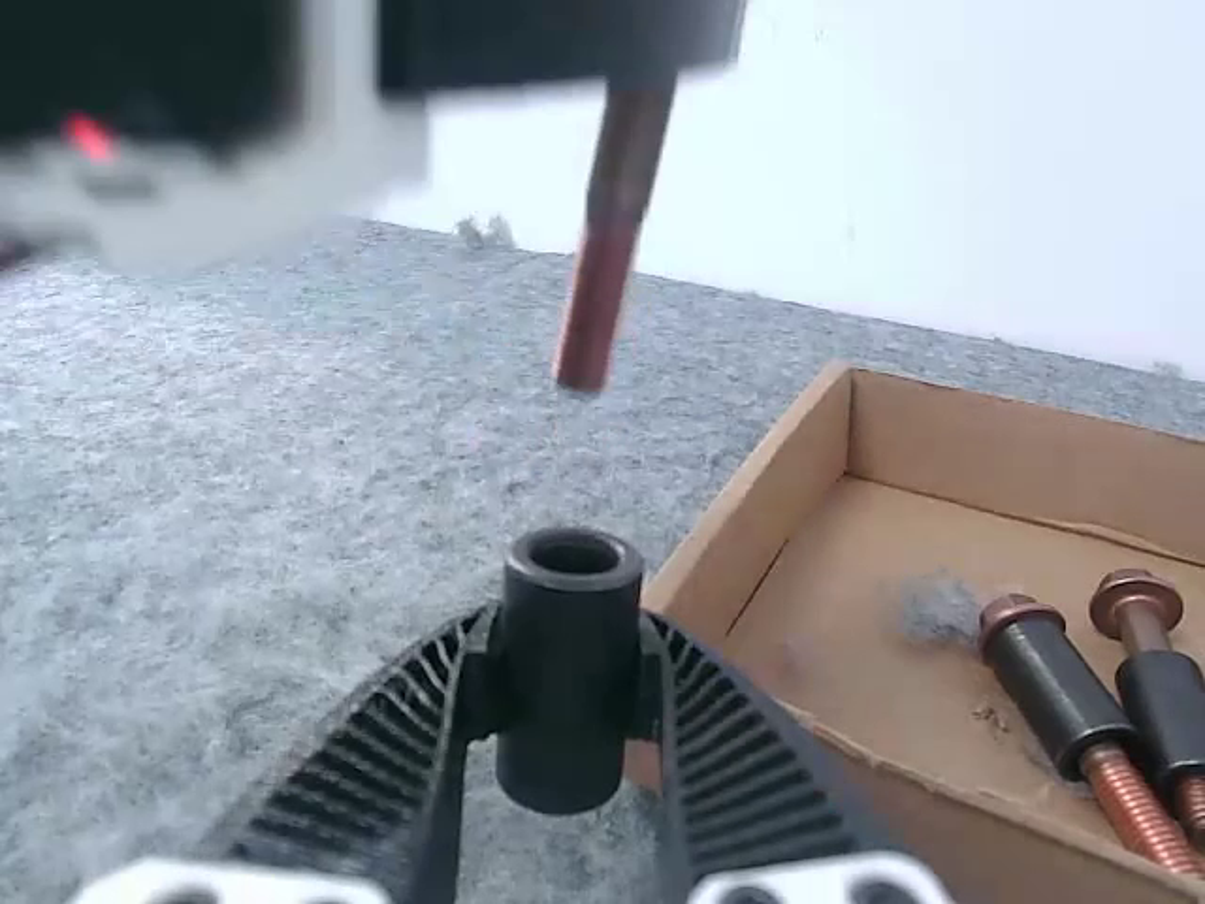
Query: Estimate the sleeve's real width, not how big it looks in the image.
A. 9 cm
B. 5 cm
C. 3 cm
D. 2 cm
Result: D.
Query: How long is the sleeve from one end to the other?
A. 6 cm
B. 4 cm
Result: B.
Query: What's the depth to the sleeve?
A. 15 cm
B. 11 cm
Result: B.
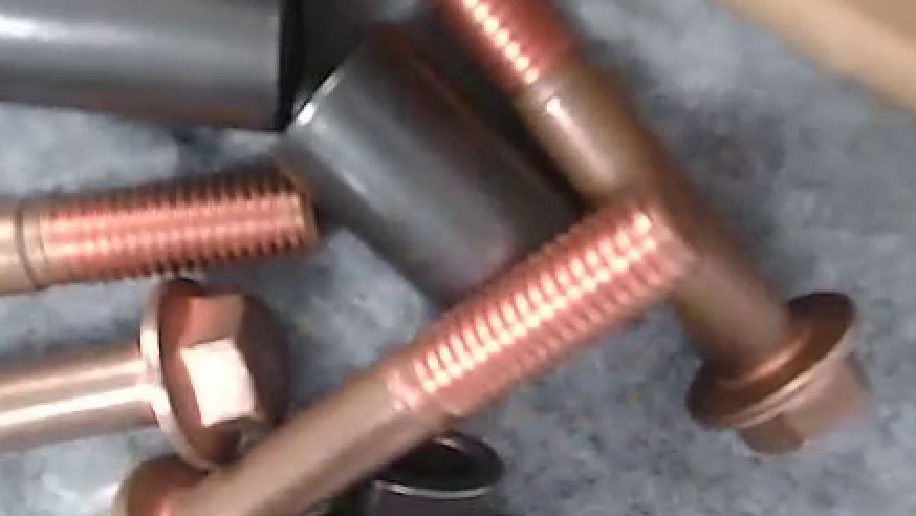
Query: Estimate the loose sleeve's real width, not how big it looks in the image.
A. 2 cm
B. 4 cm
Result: A.
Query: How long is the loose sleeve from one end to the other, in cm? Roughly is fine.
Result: 3 cm
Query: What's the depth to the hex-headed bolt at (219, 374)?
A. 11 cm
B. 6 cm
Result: A.
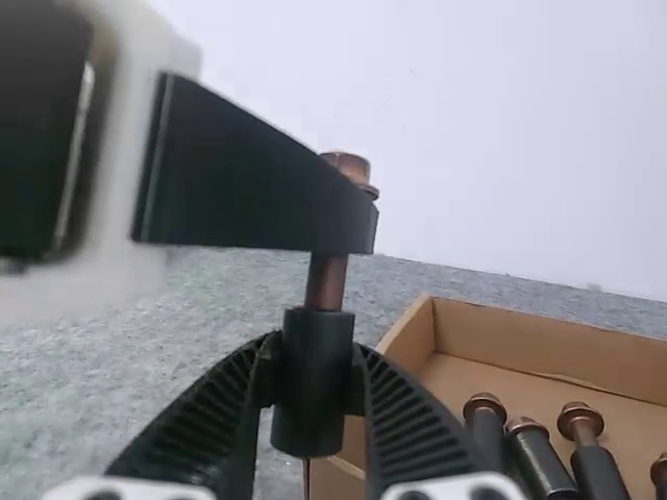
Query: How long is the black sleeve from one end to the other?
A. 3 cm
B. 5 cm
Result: A.
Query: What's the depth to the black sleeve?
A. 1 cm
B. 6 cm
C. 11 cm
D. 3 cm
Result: C.
